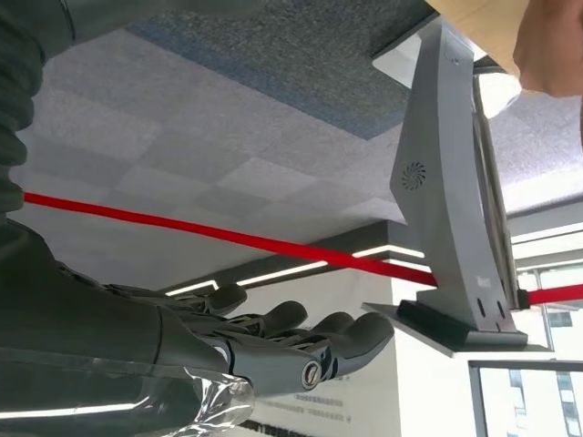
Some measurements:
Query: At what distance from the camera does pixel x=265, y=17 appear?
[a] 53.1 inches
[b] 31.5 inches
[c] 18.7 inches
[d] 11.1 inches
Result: [a]
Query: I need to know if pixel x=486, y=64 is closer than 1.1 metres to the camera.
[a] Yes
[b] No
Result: [b]
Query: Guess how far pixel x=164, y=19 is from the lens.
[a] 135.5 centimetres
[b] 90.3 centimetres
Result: [a]
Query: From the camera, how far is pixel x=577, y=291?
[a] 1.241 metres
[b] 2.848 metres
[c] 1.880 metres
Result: [a]
